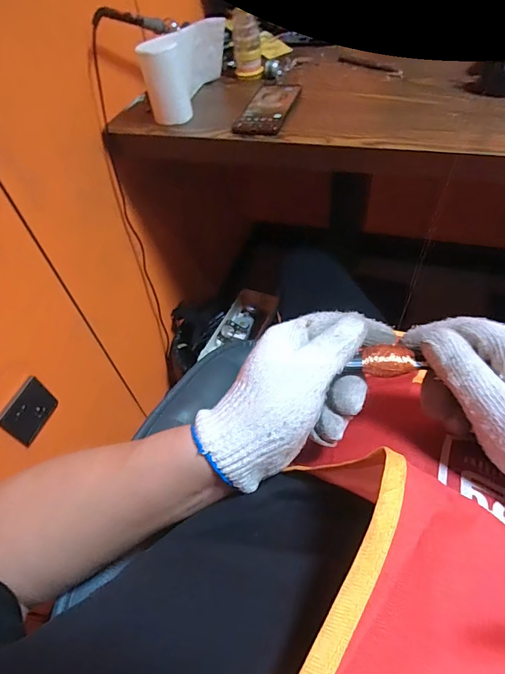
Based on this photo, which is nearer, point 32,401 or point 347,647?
point 347,647

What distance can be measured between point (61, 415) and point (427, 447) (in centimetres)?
62.1

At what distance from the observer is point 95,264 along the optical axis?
69.9 cm

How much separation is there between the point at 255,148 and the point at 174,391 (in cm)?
64.5

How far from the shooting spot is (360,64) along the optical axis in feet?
2.311

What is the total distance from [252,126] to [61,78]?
0.869 feet

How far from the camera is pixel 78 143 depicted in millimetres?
596

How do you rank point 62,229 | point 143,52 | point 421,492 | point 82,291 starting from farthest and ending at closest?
point 82,291 > point 62,229 > point 143,52 > point 421,492

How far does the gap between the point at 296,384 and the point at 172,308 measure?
2.543ft

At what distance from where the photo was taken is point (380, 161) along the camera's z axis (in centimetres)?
89.1

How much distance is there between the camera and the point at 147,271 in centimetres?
85.0

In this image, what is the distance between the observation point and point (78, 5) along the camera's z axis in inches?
20.70

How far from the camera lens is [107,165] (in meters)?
0.661

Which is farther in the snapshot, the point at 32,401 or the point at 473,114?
the point at 32,401

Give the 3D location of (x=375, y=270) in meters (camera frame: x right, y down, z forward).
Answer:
(0.313, -0.171, 1.025)

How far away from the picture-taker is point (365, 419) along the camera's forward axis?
1.066 ft

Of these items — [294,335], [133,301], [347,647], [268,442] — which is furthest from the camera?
[133,301]

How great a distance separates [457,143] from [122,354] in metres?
0.706

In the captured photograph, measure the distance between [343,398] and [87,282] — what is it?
0.562 m

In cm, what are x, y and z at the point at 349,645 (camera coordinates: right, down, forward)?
(3.7, 11.9, 15.4)

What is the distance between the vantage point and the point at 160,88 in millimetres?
592

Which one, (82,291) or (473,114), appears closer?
(473,114)

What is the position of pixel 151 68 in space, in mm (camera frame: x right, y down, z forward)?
(-144, -381, 570)
